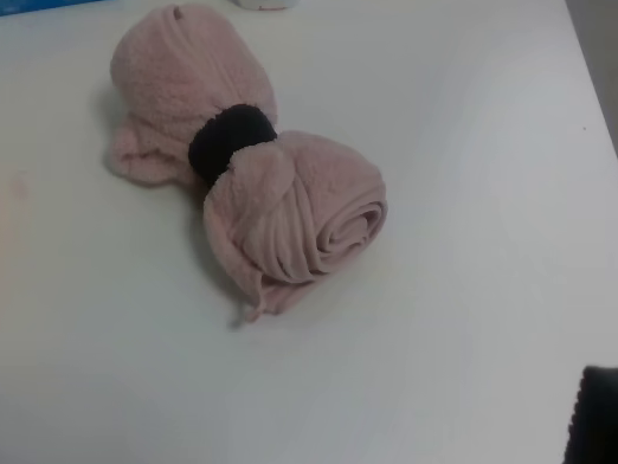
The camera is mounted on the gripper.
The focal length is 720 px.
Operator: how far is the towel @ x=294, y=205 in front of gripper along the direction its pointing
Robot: 25cm
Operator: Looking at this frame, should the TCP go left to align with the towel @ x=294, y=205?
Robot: no
